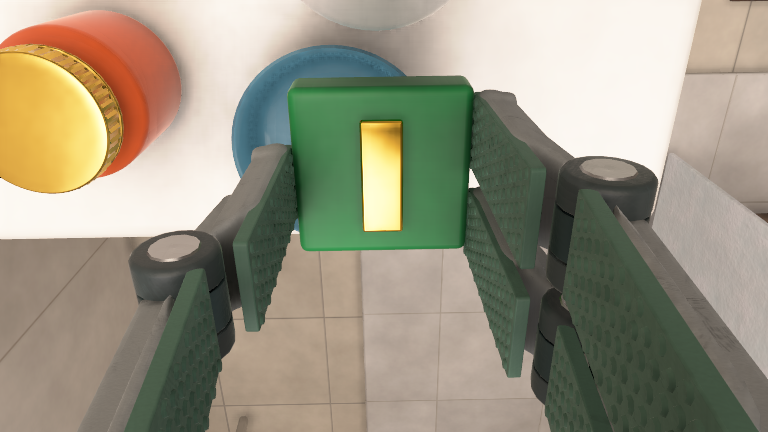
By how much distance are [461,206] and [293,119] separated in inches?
2.53

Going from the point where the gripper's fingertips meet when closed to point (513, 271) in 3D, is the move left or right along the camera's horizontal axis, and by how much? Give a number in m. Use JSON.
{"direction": "right", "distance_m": 0.034}

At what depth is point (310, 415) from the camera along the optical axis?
1.62 meters

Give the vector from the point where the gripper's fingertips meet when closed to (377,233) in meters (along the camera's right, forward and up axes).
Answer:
(-0.002, 0.024, -0.009)

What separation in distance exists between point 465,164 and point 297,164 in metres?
0.06

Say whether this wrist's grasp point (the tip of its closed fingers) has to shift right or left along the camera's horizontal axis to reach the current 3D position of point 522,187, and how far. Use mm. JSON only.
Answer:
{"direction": "right", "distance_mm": 32}

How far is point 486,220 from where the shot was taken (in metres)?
0.18

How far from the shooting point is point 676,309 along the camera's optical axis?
0.08m

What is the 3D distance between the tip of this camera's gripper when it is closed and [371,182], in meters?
0.01

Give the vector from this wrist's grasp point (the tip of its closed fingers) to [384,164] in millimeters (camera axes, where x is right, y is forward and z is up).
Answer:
(0, 9, 14)

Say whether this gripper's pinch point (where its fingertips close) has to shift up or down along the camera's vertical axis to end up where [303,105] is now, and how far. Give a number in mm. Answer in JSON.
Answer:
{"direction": "up", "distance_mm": 32}

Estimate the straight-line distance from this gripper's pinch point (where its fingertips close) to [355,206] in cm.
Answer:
2.1

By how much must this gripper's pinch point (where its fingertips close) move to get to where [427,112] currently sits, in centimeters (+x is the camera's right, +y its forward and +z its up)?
(1.4, 0.5, 3.0)

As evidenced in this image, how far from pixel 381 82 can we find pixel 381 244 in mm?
57

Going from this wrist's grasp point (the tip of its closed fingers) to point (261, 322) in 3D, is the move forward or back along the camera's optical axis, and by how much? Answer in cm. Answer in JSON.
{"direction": "back", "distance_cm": 3.4}

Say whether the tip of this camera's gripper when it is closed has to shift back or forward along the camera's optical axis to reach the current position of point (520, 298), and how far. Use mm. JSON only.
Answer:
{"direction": "back", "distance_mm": 37}

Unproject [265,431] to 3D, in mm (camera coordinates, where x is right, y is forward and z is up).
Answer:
(-346, 1643, -628)

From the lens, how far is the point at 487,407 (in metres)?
1.59

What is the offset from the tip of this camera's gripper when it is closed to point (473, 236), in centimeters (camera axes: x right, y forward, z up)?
(3.0, 1.4, -1.0)

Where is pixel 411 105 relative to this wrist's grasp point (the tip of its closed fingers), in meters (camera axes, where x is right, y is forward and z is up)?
(0.009, 0.003, 0.032)
